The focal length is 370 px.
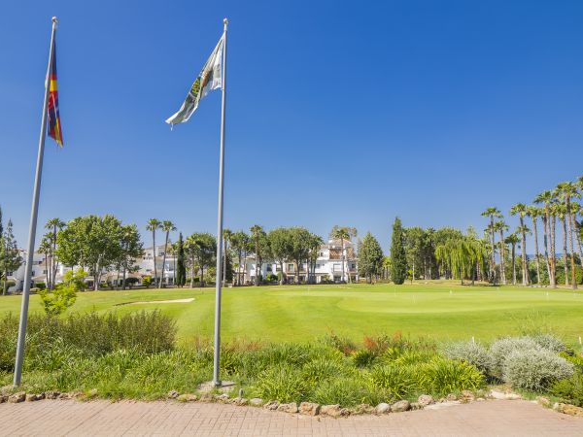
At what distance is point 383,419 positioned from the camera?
7623mm

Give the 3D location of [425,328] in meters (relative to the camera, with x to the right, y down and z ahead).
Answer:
(6.74, 5.57, 18.62)

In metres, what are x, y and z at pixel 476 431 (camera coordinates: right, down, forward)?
(3.47, 4.00, 6.91)

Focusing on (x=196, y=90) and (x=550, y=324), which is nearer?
(x=196, y=90)

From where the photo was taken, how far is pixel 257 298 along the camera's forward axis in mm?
35435

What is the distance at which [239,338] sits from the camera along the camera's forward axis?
678 inches

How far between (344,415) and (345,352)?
5511 mm

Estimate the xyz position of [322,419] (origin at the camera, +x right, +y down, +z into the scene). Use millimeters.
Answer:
(631, 4120, 7619)

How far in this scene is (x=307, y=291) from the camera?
151ft

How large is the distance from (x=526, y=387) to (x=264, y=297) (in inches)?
1095

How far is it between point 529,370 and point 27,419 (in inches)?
457

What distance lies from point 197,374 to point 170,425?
294 cm

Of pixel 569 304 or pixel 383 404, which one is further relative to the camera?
pixel 569 304

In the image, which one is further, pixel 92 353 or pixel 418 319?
pixel 418 319

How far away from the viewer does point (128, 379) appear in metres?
9.65

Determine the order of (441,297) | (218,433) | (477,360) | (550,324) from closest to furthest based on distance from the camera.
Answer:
(218,433)
(477,360)
(550,324)
(441,297)

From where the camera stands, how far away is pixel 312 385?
30.2 ft

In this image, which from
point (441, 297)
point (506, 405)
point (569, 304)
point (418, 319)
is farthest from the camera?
point (441, 297)

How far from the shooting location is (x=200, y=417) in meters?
7.81

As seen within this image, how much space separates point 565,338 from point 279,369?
13283 mm

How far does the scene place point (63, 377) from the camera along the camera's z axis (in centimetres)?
993

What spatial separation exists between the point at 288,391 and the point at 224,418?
5.18 feet

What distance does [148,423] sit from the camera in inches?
293
